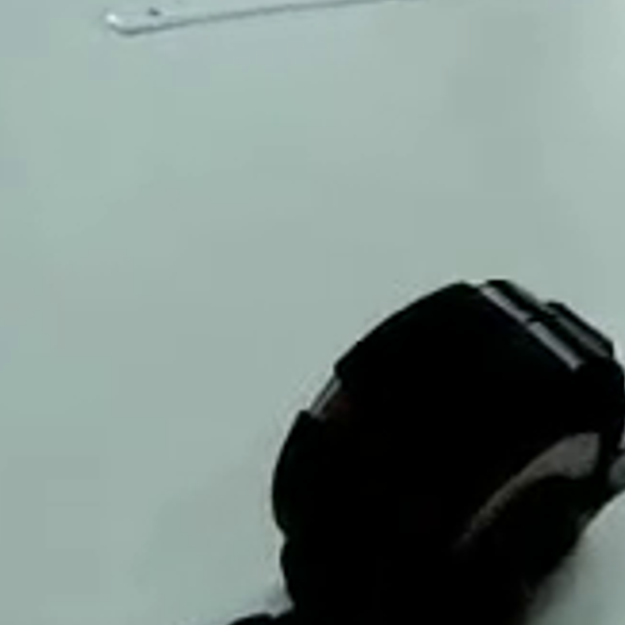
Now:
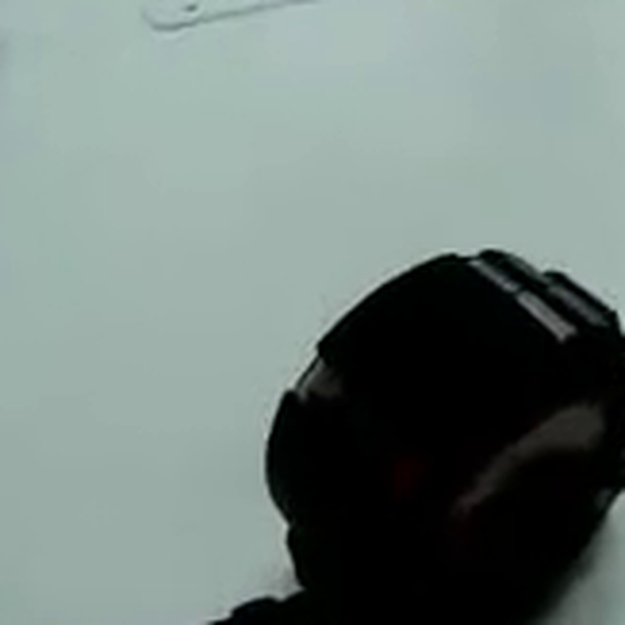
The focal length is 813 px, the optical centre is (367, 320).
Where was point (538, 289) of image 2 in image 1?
[545, 319]
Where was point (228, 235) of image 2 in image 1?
[198, 247]
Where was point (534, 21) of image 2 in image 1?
[493, 45]
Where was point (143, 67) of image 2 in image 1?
[106, 70]
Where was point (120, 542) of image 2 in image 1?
[103, 556]
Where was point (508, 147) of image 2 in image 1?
[470, 171]
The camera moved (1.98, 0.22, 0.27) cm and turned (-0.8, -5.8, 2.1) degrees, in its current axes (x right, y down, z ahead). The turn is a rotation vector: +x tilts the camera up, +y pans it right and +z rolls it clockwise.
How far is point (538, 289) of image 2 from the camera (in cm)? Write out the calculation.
Same point in image 1: (545, 319)
Lens distortion: small
Corrected for the turn = (545, 319) rotated by (0.8, 5.8, -2.1) degrees = (633, 299)
Disparity in x = 633 - 538 = 95 px
Pixels from centre = 633 - 367 = 266 px
Depth = (focal length × move right - pixels from centre × move ahead) / disparity = (813 × 1.98 - 266 × 0.27) / 95 = (1609.74 - 71.82) / 95 = 1537.92 / 95 = 16.2 cm
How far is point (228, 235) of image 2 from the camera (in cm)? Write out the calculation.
Same point in image 1: (198, 247)
Lens distortion: small
Corrected for the turn = (198, 247) rotated by (0.8, 5.8, -2.1) degrees = (279, 241)
Disparity in x = 279 - 228 = 51 px
Pixels from centre = 279 - 367 = -88 px
Depth = (focal length × move right - pixels from centre × move ahead) / disparity = (813 × 1.98 - (-88) × 0.27) / 51 = (1609.74 - (-23.76)) / 51 = 1633.5 / 51 = 32.0 cm
